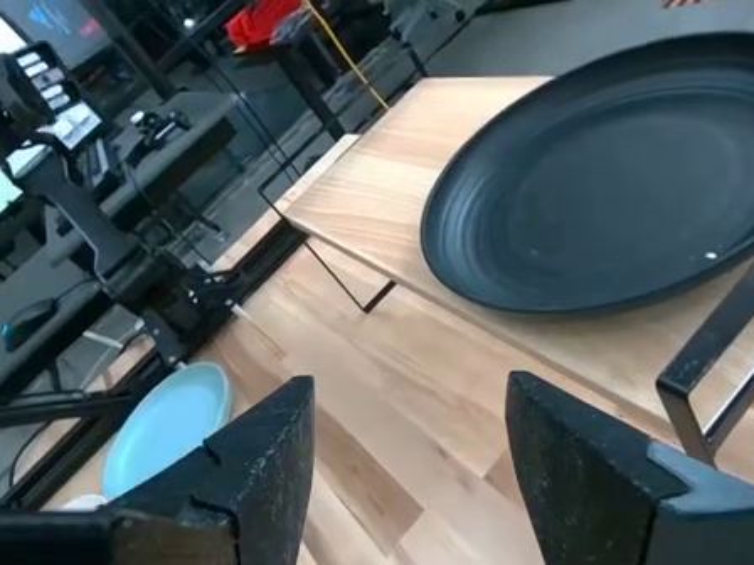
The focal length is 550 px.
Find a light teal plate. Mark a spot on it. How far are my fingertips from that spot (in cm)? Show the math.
Where the fingertips would meet: at (412, 397), depth ≈ 10.9 cm
Light teal plate: at (184, 411), depth ≈ 66.3 cm
Ahead = object depth - fingertip depth = 66.3 - 10.9 = 55.4 cm
Right of the fingertips ≈ -22.5 cm
Down from the fingertips ≈ 11.1 cm
Straight-line distance = √(ahead² + right² + down²) = √(55.4² + (-22.5)² + 11.1²) = 60.8 cm
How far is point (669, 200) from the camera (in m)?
0.262
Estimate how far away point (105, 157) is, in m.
1.149
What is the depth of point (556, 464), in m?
0.083
